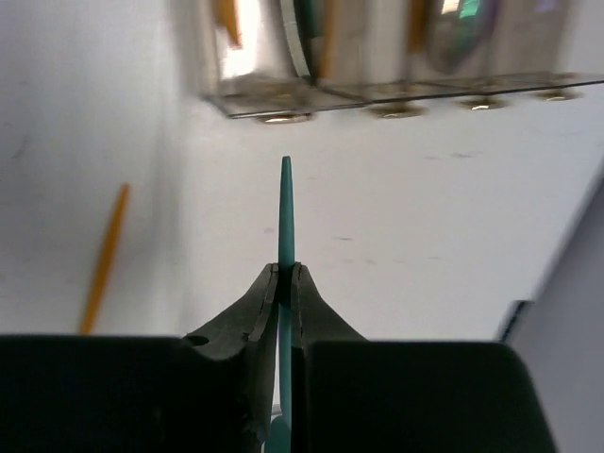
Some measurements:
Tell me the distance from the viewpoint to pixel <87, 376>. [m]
0.031 m
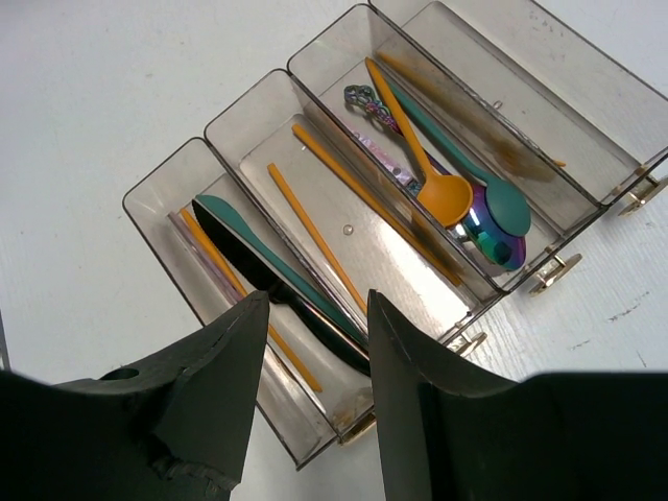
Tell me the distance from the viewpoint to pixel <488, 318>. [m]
0.296 m
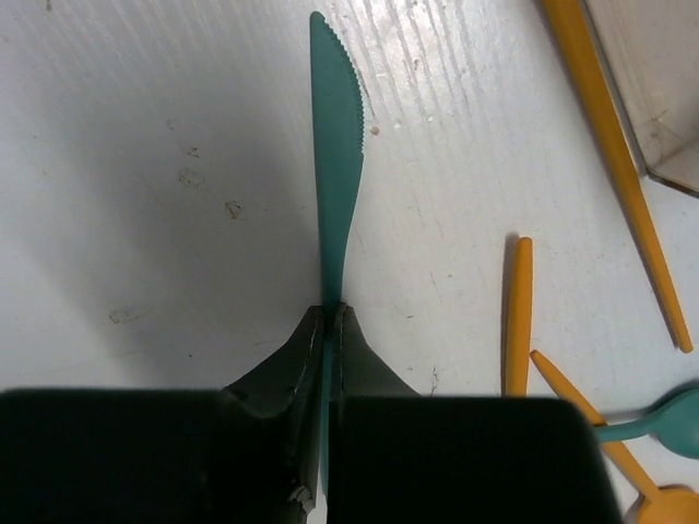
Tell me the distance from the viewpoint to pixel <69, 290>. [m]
0.133 m
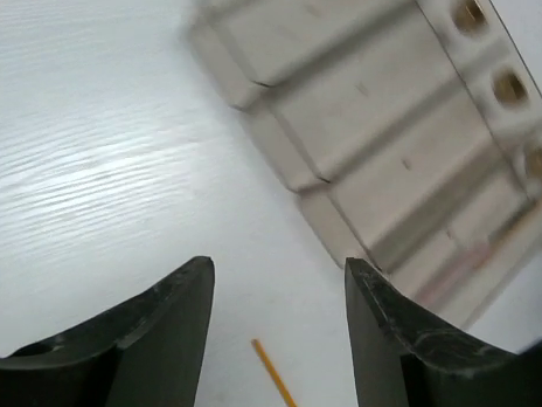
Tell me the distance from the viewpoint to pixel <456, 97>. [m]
0.444 m
